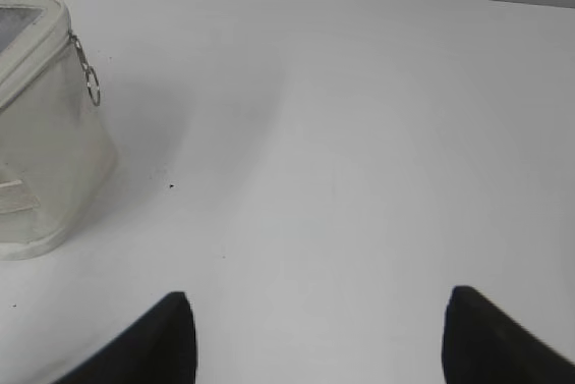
Query: How far must the arm move sideways so the gripper is aligned with the bag near <57, 152> in centimetres? Say it as you would aloud.
Result: left eighteen centimetres
Query: How far ahead, along the approach direction, is the bag near <57, 152> from the gripper fingers in centimetres? Say it as you would aloud.
Result: twenty-five centimetres
